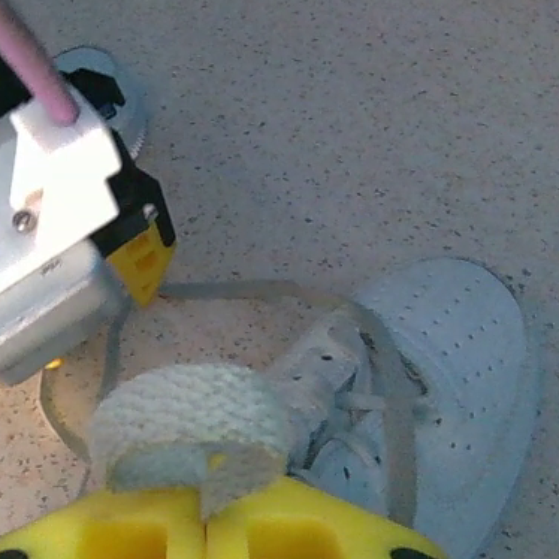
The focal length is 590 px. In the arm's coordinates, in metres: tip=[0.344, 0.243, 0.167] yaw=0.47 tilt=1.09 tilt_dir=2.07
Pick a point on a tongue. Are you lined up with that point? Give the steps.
Tongue: pixel (189, 420)
Where the gripper would land if lowered straight down: (206, 486)
Gap right in the picture ≈ 0.000 m
Gap up in the picture ≈ -0.001 m
Picture right, in the arm's axes = (cos(yaw), sin(yaw)) = (cos(0.47), sin(0.47)) = (0.892, 0.453)
Picture up, in the arm's axes = (-sin(yaw), cos(yaw)) = (-0.453, 0.892)
Move = gap right * picture right + gap up * picture up = 0.000 * (0.892, 0.453) + (-0.001) * (-0.453, 0.892) = (0.000, -0.001) m
Target = tip + move = (0.344, 0.243) + (0.000, -0.001) = (0.344, 0.242) m
Distance to move = sqrt(0.000^2 + (-0.001)^2) = 0.001 m
Lined up (within 0.02 m)? 0.001 < 0.02, so yes
